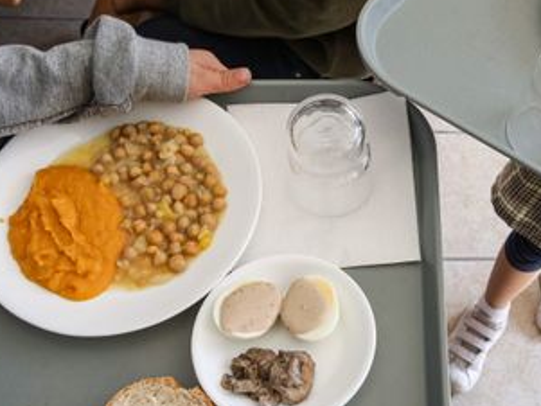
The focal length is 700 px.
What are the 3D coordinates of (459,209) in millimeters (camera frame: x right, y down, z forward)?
(509, 17, 1836)

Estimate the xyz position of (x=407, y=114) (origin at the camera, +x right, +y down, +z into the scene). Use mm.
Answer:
(192, -125, 961)

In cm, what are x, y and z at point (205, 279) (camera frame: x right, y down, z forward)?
(-7, 9, 85)

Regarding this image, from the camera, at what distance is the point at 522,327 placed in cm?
164

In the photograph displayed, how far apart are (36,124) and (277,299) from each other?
416 mm

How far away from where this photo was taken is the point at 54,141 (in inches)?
39.3

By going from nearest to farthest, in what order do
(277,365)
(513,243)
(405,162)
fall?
(277,365), (405,162), (513,243)

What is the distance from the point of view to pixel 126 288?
2.88 ft

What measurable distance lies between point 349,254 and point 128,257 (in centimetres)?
28

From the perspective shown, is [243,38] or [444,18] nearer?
[444,18]

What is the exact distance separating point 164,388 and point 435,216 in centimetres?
38

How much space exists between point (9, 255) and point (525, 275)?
0.93 m

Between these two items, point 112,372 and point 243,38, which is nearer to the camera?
point 112,372

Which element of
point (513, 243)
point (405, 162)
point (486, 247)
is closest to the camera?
point (405, 162)

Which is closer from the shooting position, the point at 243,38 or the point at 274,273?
the point at 274,273

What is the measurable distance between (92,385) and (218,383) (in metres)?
0.15

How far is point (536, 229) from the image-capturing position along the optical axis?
112cm

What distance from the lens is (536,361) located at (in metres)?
1.60

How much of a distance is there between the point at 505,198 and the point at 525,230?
66mm

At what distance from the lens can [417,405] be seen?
2.52 ft

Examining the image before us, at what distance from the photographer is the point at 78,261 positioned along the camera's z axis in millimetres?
881

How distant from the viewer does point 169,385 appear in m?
0.79

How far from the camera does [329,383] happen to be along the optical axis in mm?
775
